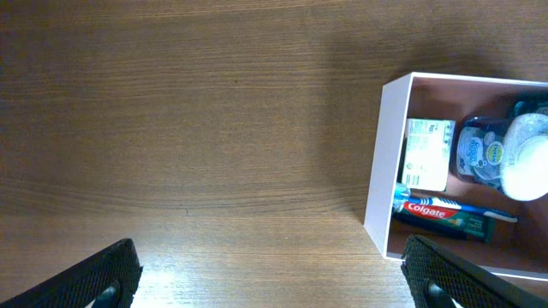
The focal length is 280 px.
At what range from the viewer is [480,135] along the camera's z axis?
309 mm

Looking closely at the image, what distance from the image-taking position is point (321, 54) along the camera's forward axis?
14.28 inches

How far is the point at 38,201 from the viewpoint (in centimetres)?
42.5

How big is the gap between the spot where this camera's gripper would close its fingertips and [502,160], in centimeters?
27.8

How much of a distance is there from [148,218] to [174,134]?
0.431 feet

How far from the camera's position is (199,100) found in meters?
0.39

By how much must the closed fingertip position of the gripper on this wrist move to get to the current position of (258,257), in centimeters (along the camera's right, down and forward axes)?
(-2.4, 11.3, 30.2)

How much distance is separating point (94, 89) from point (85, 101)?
23 mm

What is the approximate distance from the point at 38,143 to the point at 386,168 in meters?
0.49

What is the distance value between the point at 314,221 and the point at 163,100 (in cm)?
27.0

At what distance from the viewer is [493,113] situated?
0.35 metres

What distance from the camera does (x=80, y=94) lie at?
1.317ft

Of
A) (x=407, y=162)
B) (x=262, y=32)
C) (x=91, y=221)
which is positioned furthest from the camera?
(x=91, y=221)

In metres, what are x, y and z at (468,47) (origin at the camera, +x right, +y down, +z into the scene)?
(0.242, -0.134, 0.344)

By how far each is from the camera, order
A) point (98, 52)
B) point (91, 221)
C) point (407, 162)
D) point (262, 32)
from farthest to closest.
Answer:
point (91, 221) > point (98, 52) > point (262, 32) > point (407, 162)

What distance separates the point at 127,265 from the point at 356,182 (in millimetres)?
325

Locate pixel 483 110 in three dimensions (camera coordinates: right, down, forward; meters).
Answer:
(0.262, -0.056, 0.347)

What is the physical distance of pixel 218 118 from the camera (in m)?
0.38

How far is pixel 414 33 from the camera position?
349 mm

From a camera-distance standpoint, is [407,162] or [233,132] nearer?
[407,162]

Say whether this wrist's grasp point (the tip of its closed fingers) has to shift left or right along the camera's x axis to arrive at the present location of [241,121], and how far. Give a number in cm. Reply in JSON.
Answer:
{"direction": "left", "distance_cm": 4.6}

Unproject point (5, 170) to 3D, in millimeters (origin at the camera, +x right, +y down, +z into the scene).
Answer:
(-417, 25, 426)

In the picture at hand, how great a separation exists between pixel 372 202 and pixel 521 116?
169 millimetres

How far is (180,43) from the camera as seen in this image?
1.246 feet

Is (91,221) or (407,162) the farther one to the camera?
(91,221)

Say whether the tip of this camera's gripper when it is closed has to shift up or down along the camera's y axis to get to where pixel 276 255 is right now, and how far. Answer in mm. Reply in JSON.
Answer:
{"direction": "down", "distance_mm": 109}

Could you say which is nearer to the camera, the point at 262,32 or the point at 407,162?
the point at 407,162
